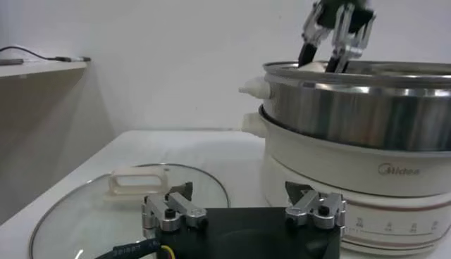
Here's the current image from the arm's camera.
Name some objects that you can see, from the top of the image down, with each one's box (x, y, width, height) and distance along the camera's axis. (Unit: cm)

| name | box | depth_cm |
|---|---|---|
| white shelf | [0, 61, 87, 17] | 50.2 |
| white electric steamer pot | [240, 61, 211, 194] | 22.5 |
| glass pot lid | [29, 164, 201, 95] | 36.4 |

